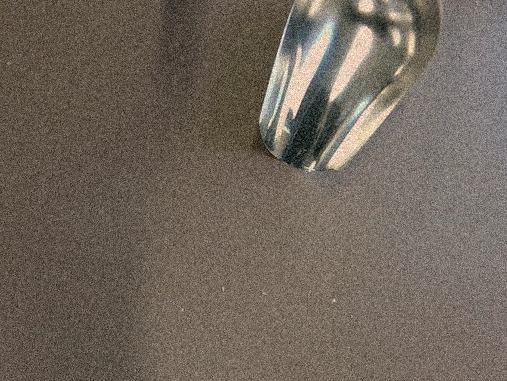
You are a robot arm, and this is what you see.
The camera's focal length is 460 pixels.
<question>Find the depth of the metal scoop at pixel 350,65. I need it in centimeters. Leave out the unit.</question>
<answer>31</answer>
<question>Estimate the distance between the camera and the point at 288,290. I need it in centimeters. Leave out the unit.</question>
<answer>33</answer>
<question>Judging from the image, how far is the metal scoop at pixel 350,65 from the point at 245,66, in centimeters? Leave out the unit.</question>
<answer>7</answer>
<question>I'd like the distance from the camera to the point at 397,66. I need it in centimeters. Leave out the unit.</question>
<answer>31</answer>
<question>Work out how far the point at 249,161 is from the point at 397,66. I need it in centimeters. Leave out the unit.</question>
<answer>12</answer>
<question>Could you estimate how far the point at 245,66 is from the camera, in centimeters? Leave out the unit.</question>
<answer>33</answer>
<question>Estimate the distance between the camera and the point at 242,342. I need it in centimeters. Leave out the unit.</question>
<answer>33</answer>
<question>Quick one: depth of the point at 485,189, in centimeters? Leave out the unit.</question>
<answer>35</answer>
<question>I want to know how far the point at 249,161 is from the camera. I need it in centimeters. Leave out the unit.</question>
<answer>33</answer>
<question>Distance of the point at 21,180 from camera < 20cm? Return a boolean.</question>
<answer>false</answer>
